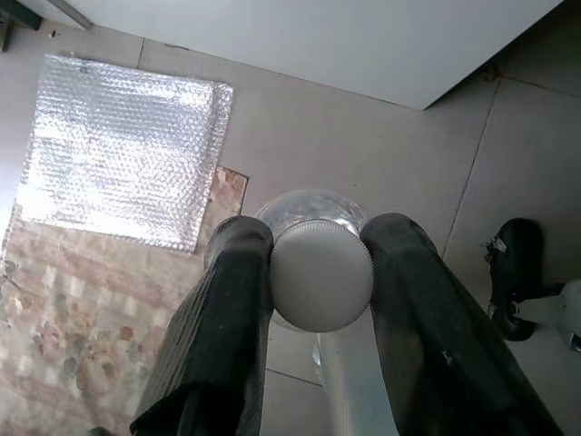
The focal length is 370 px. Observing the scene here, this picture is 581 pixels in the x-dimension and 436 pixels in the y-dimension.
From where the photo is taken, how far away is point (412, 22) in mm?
342

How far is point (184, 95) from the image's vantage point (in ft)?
1.992

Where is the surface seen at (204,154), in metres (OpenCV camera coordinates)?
(-0.149, -0.105, 0.616)

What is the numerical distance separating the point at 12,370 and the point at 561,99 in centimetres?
107.6

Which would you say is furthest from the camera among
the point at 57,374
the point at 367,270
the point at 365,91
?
the point at 57,374

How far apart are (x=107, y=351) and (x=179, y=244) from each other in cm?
24.9

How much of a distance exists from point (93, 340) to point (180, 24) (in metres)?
0.560

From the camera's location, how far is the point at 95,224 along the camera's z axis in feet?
2.103

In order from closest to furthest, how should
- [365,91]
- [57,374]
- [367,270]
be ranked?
[367,270]
[365,91]
[57,374]

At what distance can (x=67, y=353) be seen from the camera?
67.8 centimetres

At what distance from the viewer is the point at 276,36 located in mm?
462

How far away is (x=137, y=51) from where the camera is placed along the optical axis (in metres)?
0.607

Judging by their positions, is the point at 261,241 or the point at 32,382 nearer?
the point at 261,241

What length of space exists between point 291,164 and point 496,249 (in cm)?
36.5

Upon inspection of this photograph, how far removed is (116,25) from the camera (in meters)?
0.586

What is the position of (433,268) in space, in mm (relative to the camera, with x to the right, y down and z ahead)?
(27, 10, 72)

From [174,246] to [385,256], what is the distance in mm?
601

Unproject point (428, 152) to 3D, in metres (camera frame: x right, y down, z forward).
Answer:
(0.221, -0.109, 0.609)

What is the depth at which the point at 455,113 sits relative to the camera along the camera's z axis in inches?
23.72

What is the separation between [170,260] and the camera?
2.116ft

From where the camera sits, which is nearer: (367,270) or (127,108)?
(367,270)

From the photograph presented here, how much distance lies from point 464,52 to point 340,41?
135 millimetres

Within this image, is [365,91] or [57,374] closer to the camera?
[365,91]
